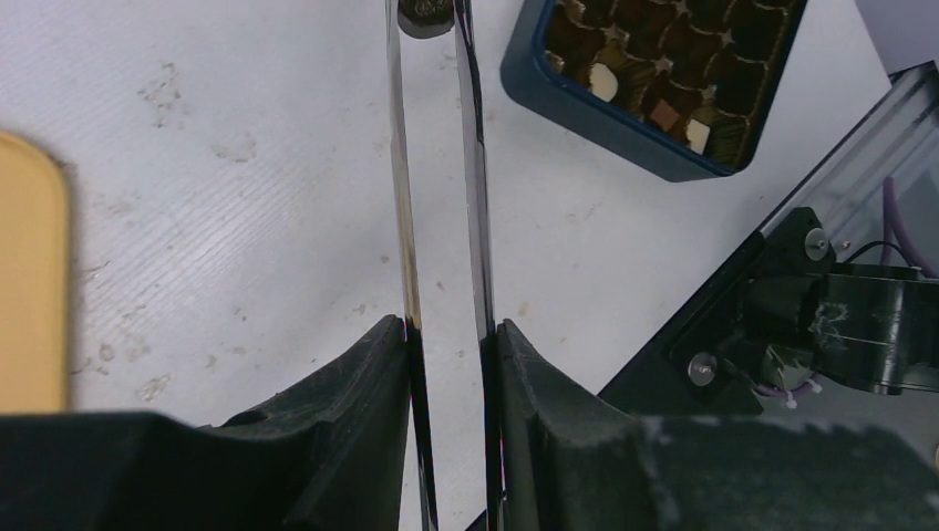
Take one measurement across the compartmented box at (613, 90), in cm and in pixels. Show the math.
Real size: about 19.7 cm
Edge pixels: (506, 90), (774, 90)
Apparent size = 774 - 506 = 268 px
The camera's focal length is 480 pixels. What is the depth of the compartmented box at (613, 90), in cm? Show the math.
Depth = focal length * real size / apparent size = 480 * 19.7 / 268 = 35.3 cm
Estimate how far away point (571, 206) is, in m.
0.363
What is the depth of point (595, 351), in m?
0.381
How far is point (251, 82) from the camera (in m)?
0.288
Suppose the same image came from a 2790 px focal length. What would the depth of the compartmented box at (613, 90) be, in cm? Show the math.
Depth = focal length * real size / apparent size = 2790 * 19.7 / 268 = 205.1 cm
